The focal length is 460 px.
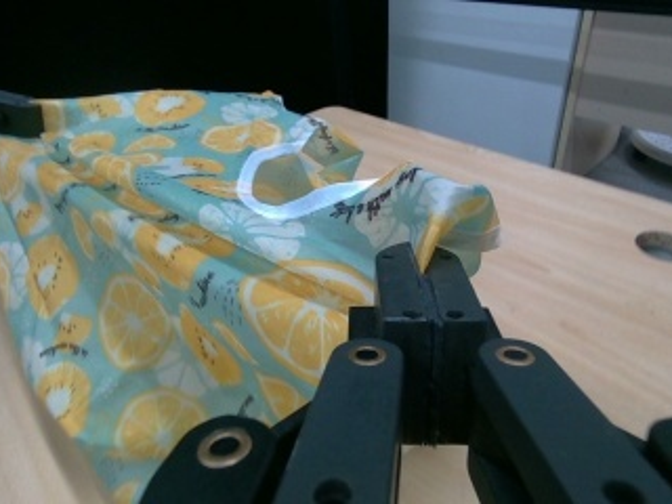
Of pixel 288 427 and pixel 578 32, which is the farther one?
pixel 578 32

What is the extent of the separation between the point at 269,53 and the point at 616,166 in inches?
53.68

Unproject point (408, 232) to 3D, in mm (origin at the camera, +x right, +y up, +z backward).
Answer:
(23, 6, -142)

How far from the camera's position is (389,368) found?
6.7cm

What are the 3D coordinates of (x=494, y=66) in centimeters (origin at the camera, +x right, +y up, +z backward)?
(51.9, 60.8, -145.1)

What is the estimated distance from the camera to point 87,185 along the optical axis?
25.7cm

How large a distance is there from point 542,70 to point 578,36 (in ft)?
0.443

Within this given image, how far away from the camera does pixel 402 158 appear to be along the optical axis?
1.957 feet

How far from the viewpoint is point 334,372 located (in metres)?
0.067

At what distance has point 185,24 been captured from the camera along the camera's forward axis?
115.3 centimetres

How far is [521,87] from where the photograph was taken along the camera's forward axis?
142.2cm

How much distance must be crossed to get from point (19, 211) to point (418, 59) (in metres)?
1.575

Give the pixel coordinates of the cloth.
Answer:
[169, 261]

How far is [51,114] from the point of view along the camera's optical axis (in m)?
0.315

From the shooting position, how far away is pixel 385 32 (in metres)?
1.544

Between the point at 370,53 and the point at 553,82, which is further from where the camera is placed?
the point at 370,53

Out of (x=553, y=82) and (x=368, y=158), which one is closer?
(x=368, y=158)

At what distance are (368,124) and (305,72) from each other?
851mm
